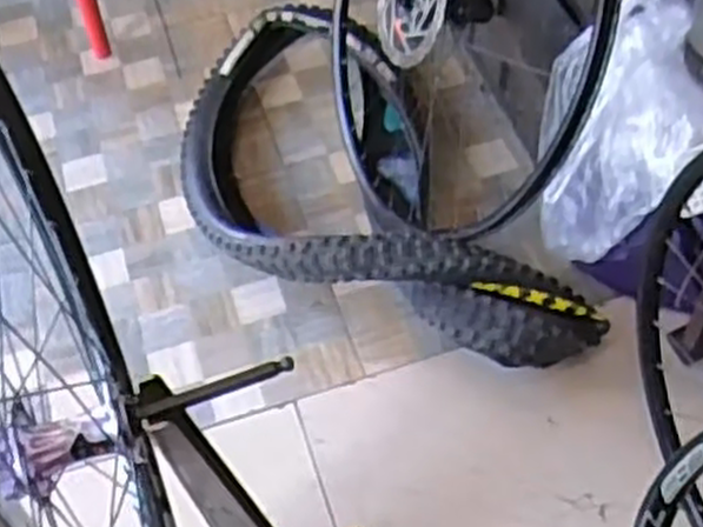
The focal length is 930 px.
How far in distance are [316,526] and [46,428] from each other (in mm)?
602

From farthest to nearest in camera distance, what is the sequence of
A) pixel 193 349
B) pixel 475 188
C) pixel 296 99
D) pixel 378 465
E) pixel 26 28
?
pixel 26 28 → pixel 296 99 → pixel 475 188 → pixel 193 349 → pixel 378 465

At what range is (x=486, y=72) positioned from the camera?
1.499 meters

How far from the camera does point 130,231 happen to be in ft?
4.470

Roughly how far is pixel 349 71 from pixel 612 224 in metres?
0.539

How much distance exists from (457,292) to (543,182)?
0.184 meters

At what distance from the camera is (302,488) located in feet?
3.639

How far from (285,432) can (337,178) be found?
16.78 inches

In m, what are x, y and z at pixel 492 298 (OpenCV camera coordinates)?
(0.171, 0.042, 1.121)

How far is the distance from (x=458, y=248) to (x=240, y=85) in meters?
0.557

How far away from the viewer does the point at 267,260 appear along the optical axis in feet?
3.832

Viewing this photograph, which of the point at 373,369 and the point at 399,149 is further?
the point at 399,149

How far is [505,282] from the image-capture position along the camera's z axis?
1.118 m

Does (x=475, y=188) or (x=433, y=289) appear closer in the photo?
(x=433, y=289)

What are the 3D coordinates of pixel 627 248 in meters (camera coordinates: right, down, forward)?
(0.333, -0.018, 1.122)

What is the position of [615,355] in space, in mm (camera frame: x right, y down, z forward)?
(328, 115, 1153)

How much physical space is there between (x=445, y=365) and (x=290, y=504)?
258mm

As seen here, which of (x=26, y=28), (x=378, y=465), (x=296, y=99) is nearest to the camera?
(x=378, y=465)

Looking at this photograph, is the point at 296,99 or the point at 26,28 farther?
the point at 26,28

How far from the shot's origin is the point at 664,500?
76.8 cm

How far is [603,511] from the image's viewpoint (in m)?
1.046

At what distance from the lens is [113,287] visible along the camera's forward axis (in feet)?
4.239

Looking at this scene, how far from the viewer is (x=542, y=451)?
109.9 centimetres
